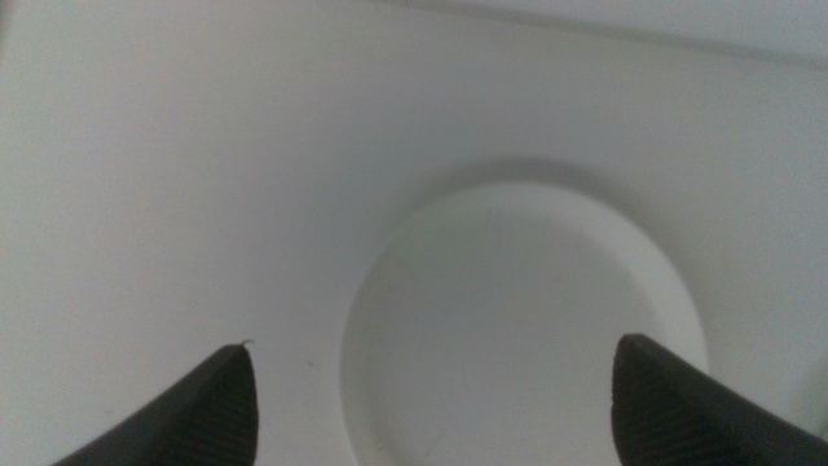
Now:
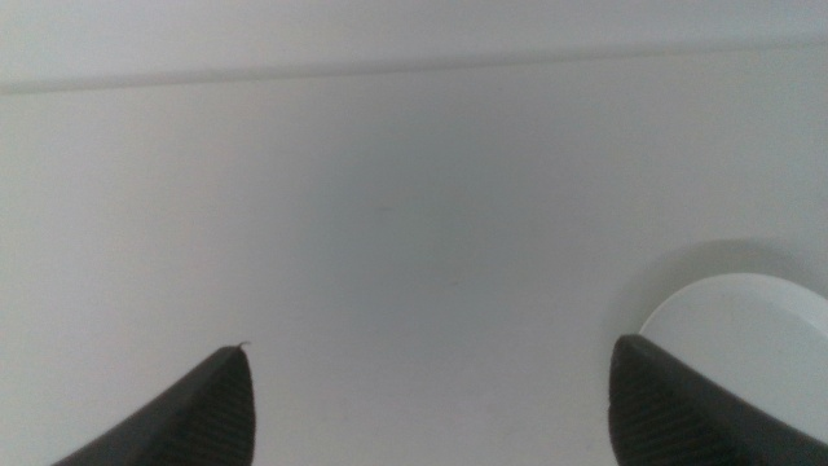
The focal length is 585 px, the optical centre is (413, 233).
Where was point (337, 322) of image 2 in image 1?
[480, 367]
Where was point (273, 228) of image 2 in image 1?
[414, 230]
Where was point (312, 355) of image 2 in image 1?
[446, 404]
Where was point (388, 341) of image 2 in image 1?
[541, 402]
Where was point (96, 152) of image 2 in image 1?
[201, 85]
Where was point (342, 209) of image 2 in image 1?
[500, 221]
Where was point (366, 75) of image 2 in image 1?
[547, 58]
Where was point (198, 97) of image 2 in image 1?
[339, 42]
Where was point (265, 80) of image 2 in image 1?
[424, 39]
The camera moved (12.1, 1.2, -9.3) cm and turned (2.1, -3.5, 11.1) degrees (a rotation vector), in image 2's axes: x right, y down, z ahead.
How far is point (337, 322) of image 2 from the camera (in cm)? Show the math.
In image 1: (480, 367)
Lens distortion: small
With the camera's turn undone = (480, 367) rotated by (-2.1, 3.5, -11.1) degrees = (544, 372)
Parallax in x = 544 - 337 = 207 px
Pixels from centre = 544 - 413 = 131 px
Depth = (focal length * move right - pixels from centre * move ahead) / parallax = (585 * 12.1 - 131 * (-9.3)) / 207 = (7078.5 - (-1218.3)) / 207 = 8296.8 / 207 = 40.1 cm
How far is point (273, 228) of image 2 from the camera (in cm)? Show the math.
In image 1: (414, 230)
Lens distortion: small
With the camera's turn undone = (414, 230) rotated by (-2.1, 3.5, -11.1) degrees = (451, 248)
Parallax in x = 451 - 273 = 178 px
Pixels from centre = 451 - 413 = 38 px
Depth = (focal length * move right - pixels from centre * move ahead) / parallax = (585 * 12.1 - 38 * (-9.3)) / 178 = (7078.5 - (-353.4)) / 178 = 7431.9 / 178 = 41.8 cm
